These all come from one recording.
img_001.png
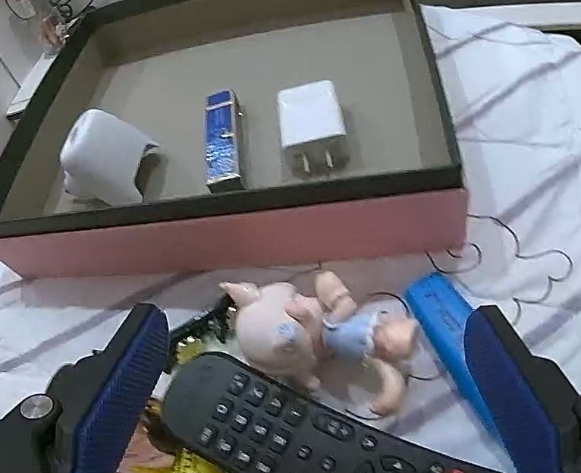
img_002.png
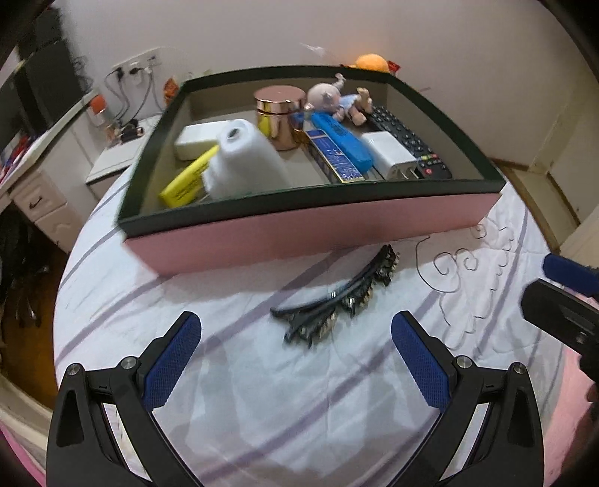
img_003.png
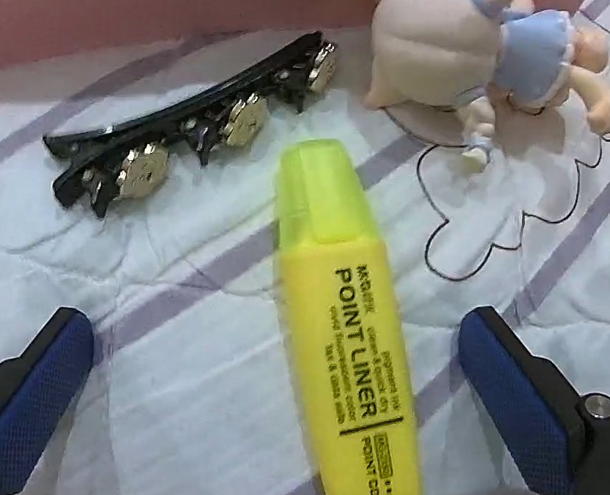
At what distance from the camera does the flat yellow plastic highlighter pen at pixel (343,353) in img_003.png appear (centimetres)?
9.9 cm.
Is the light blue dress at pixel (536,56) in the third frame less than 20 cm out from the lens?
Yes.
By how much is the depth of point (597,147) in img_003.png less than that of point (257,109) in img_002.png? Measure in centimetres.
4.0 cm.
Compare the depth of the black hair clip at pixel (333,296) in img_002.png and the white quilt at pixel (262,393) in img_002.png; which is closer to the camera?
The white quilt.
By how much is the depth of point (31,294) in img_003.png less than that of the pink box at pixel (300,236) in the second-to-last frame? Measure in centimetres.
3.1 cm.
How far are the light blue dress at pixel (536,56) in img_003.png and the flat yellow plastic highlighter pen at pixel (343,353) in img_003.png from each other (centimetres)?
9.8 cm.
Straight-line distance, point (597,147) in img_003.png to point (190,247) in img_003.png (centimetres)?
14.2 cm.
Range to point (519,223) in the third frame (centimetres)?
12.4 cm.
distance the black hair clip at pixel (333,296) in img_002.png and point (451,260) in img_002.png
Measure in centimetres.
10.4 cm.
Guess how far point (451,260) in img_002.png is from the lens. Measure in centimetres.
15.2 cm.
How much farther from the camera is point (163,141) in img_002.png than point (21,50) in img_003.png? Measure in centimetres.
4.2 cm.
